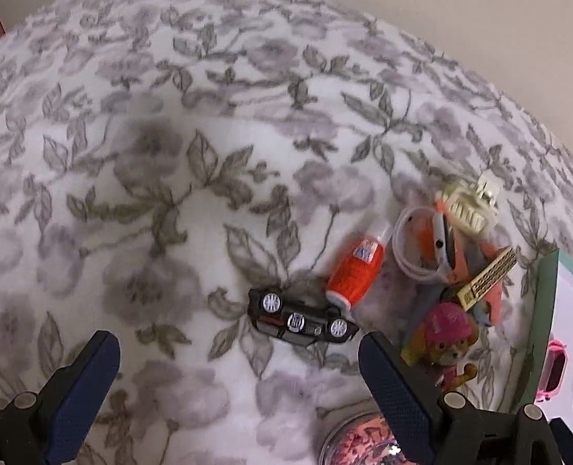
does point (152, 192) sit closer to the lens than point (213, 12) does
yep
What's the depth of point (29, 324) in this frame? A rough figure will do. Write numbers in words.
eighteen centimetres
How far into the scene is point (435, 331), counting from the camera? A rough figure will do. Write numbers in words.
eighteen centimetres
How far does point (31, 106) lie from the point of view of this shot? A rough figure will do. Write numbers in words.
twenty-six centimetres
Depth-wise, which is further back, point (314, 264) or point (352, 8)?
point (352, 8)
